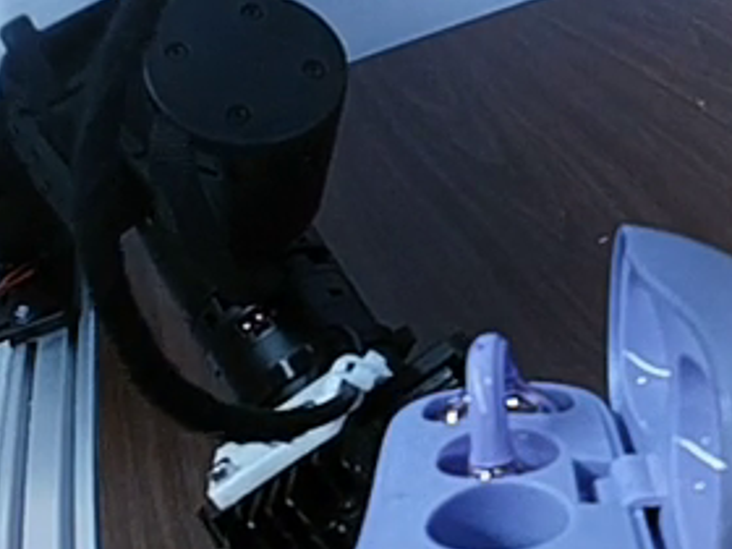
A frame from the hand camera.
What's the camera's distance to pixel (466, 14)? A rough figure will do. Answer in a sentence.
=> Pixel (466, 14) sits about 820 millimetres away.
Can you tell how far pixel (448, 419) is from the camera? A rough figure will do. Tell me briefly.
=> Somewhere near 98 millimetres.
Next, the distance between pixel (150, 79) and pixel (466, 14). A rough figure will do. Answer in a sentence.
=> I'd say 646 millimetres.
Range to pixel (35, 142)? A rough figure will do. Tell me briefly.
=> Depth: 302 millimetres.
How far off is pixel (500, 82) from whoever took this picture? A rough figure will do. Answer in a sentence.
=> Pixel (500, 82) sits about 647 millimetres away.
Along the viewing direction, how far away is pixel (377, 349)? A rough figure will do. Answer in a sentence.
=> It's roughly 275 millimetres from the lens.
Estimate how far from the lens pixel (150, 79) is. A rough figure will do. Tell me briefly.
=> Maybe 225 millimetres.
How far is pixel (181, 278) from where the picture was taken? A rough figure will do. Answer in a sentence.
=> I'd estimate 290 millimetres.
